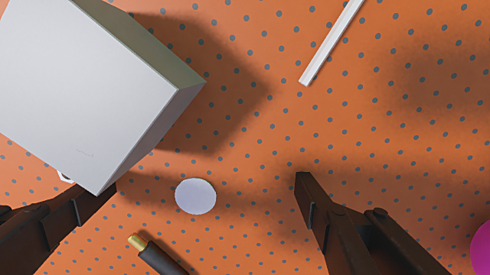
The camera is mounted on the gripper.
the plug at (155, 257) depth from viewpoint: 12.5 centimeters
viewer distance to the cube at (87, 87): 6.1 centimeters
the coin at (195, 195) distance from the plug at (155, 257): 4.3 centimeters
estimated depth of the coin at (195, 195): 12.0 centimeters
nearer the camera, the spot at (130, 145) or the spot at (275, 102): The spot at (130, 145)
excess range of the spot at (85, 224) relative to the spot at (448, 83): 2.5 centimeters
